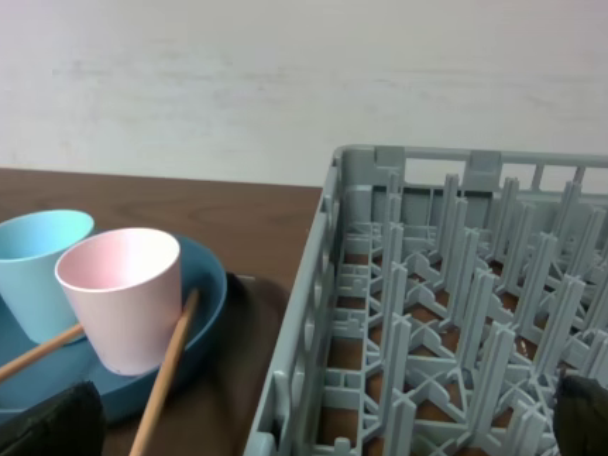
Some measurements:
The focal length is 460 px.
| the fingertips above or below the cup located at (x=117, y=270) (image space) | Below. |
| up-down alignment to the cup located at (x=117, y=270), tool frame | Down by 0.077 metres. |
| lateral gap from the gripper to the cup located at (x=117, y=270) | Left by 0.146 metres. |
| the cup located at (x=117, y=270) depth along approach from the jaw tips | 0.219 metres. |
